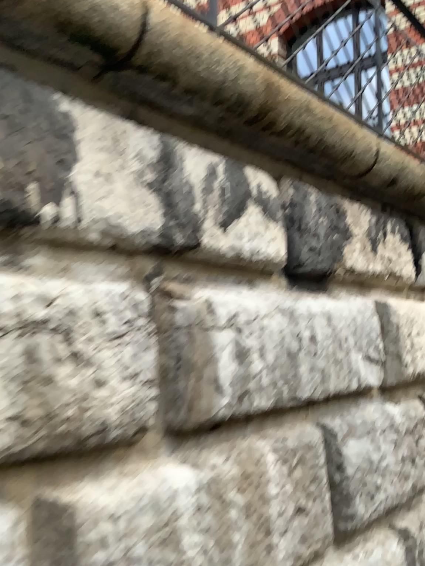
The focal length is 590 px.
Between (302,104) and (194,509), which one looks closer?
(194,509)

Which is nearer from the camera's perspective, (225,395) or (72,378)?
(72,378)

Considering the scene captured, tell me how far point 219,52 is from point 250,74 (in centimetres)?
13

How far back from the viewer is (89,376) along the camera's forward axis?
46.4 inches

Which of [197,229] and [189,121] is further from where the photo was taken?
[189,121]

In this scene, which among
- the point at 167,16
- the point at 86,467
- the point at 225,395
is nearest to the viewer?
the point at 86,467

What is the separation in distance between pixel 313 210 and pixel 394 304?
0.68 metres

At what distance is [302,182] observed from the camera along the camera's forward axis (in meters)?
2.15

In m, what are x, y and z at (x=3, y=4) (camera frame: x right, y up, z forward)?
(-0.39, 0.52, 1.10)

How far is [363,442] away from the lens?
210 centimetres

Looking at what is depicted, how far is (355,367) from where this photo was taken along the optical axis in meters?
2.20

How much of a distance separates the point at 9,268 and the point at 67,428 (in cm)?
33

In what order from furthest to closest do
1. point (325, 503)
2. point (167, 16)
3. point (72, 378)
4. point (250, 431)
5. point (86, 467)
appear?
point (325, 503)
point (250, 431)
point (167, 16)
point (86, 467)
point (72, 378)

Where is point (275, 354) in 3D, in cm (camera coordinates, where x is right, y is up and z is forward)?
(18, -21, 171)

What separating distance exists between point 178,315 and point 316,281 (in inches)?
32.2

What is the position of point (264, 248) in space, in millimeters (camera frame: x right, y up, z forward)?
(158, 105, 1796)

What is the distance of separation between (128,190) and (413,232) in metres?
2.03

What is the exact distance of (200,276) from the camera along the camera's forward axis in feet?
5.47

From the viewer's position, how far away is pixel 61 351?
113 cm

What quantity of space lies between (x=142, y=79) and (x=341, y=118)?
897 millimetres

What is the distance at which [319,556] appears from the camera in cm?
181

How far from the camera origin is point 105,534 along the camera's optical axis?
117 cm

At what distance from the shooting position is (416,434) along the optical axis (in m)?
2.45
